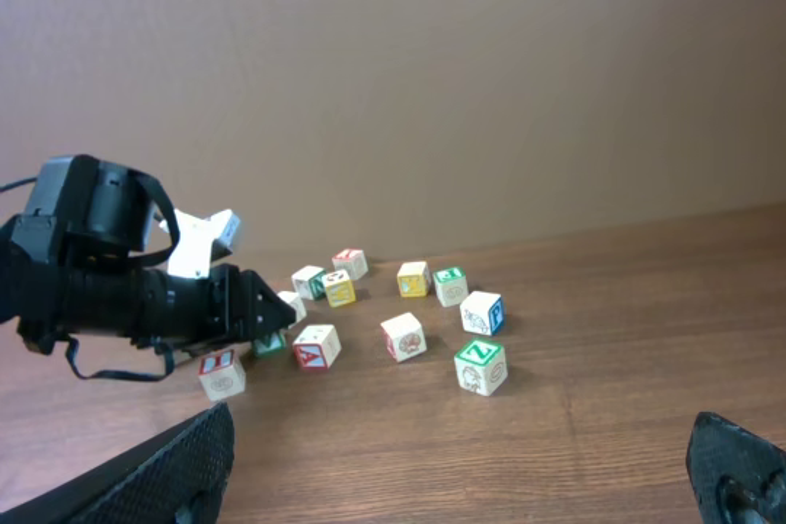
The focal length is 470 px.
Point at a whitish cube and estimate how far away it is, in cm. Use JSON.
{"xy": [221, 376], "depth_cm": 41.2}
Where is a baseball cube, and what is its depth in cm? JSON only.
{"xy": [481, 361], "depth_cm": 36.8}
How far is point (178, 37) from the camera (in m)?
0.523
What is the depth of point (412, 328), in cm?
42.9
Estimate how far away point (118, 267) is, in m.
0.345
